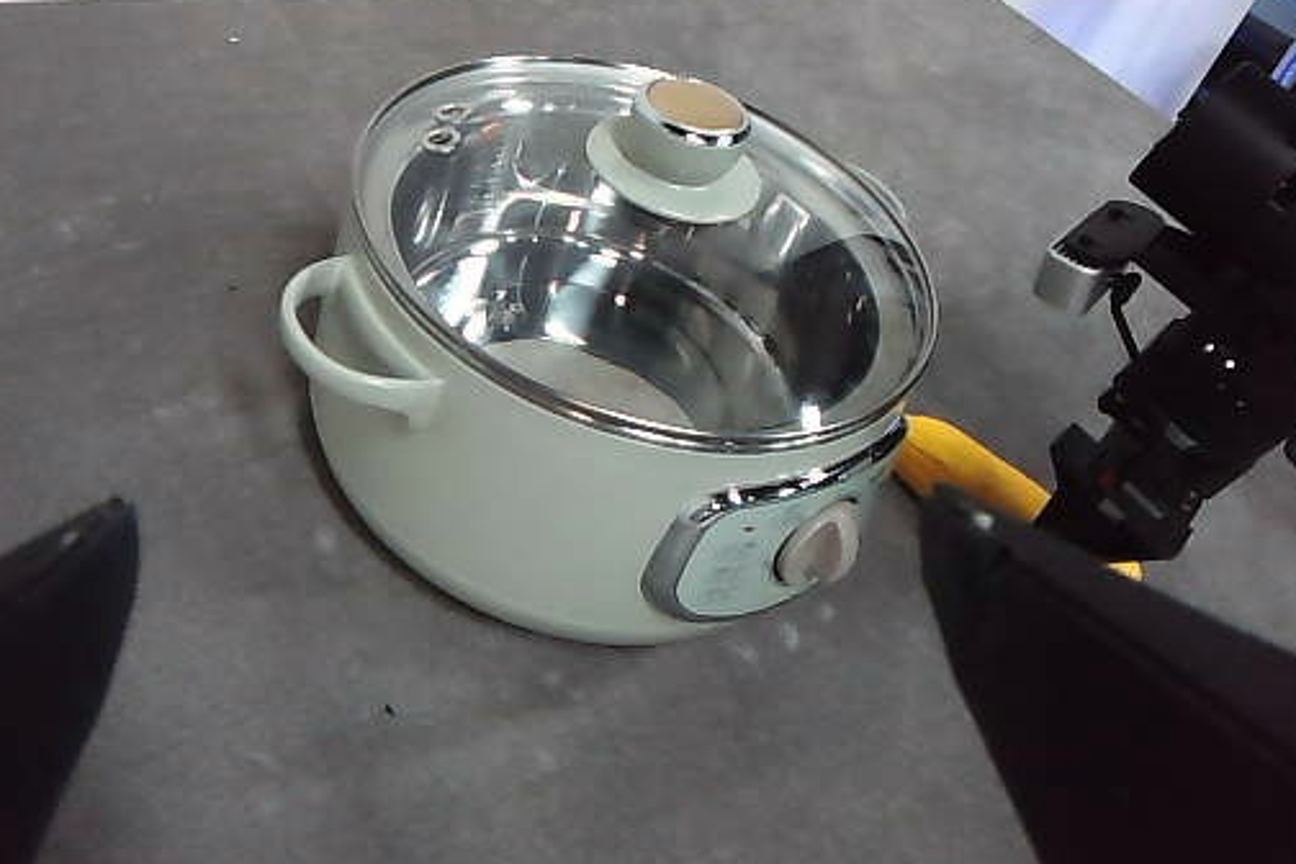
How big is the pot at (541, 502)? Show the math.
True size ~ 22.1 cm
Edges: (341, 243), (893, 467)
Size in the image = sqrt((893 - 341)**2 + (467 - 243)**2) = 596 px
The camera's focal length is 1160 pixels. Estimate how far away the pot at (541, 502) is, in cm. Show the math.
Distance from the camera = focal length * true size / size in the image = 1160 * 22.1 / 596 = 43.0 cm
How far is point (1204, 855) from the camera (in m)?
0.09
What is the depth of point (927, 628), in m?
0.52
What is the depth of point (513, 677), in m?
0.46
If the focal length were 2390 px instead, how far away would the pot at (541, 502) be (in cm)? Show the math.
Distance from the camera = focal length * true size / size in the image = 2390 * 22.1 / 596 = 88.6 cm
